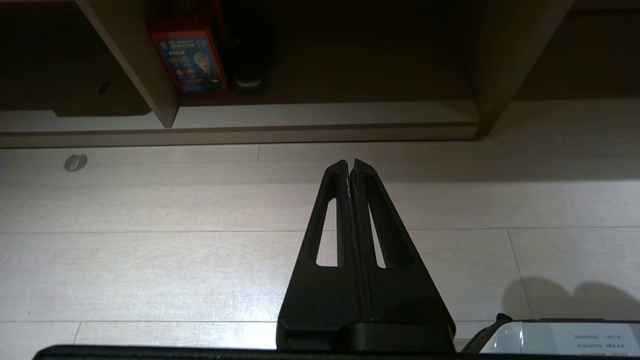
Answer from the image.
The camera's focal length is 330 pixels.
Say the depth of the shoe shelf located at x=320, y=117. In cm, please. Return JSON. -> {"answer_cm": 82.4}
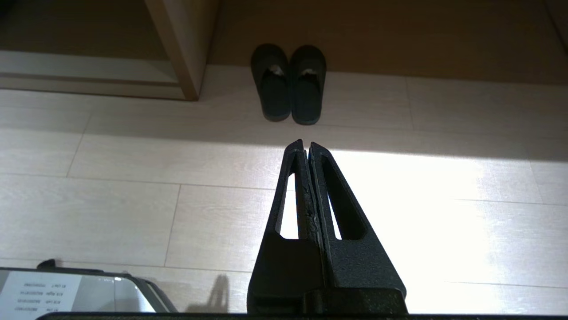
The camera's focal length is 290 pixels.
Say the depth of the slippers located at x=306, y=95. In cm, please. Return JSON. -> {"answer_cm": 79.9}
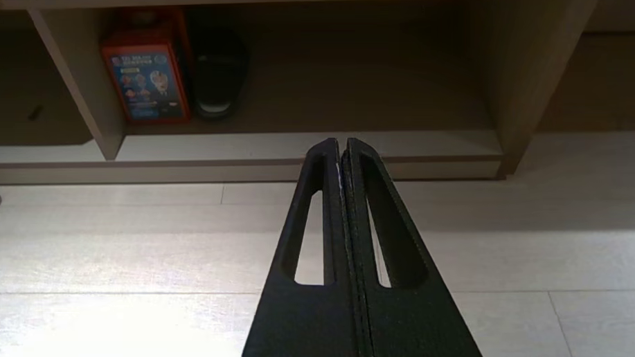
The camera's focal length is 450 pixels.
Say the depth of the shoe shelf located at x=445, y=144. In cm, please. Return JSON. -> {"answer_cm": 91.6}
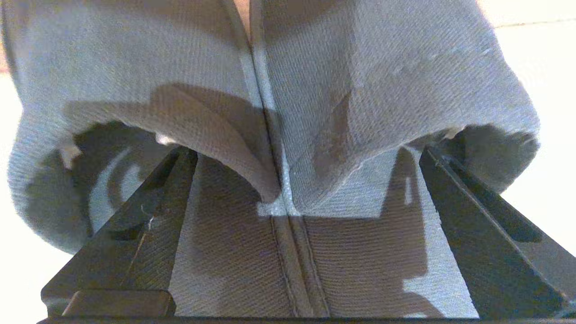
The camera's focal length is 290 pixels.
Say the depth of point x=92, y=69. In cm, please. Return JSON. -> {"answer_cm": 8.8}
